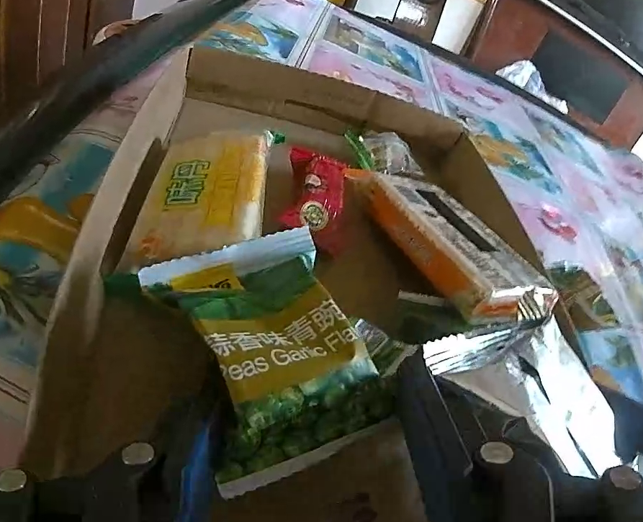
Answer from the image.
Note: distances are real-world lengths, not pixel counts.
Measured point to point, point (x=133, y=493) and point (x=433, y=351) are 81 mm apart.
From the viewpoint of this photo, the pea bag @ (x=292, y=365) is 104 mm away.
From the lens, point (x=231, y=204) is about 162 mm away.
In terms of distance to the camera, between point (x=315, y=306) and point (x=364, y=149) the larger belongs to point (x=364, y=149).
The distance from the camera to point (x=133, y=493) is 66 mm.
